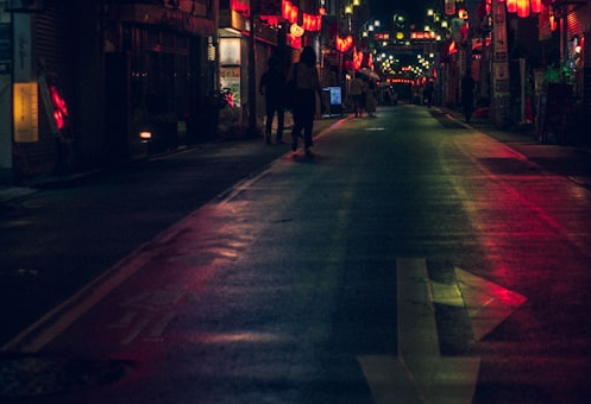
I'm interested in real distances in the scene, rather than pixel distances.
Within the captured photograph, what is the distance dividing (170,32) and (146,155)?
657 cm

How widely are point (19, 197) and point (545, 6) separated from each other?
80.7ft

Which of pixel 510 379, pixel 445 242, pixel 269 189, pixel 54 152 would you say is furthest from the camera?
pixel 54 152

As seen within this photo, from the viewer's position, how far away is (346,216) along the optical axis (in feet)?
43.9

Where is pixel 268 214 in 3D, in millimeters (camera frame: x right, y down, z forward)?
(-346, 156, 13797)

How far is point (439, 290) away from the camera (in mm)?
8581

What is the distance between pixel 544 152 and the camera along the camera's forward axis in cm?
2577

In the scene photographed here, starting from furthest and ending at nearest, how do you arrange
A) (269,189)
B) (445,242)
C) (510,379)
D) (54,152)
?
(54,152)
(269,189)
(445,242)
(510,379)

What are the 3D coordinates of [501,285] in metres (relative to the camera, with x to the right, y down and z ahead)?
(1.73, 0.71, 8.78)

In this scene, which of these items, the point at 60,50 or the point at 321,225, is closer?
the point at 321,225

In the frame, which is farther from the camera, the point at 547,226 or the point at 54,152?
the point at 54,152

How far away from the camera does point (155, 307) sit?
8.23 metres

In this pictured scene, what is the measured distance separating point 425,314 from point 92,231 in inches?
239

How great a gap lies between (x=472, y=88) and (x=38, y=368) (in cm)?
4562

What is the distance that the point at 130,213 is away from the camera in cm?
1445

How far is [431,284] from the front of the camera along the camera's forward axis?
8.84m

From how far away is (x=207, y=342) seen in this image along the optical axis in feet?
23.1

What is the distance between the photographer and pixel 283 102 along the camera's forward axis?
29899mm

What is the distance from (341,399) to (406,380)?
51 centimetres

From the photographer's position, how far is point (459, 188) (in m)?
17.0

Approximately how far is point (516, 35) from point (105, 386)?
46393 mm

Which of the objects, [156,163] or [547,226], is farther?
[156,163]

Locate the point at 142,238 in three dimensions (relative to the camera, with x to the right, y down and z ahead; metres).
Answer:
(-1.69, 0.39, 11.97)
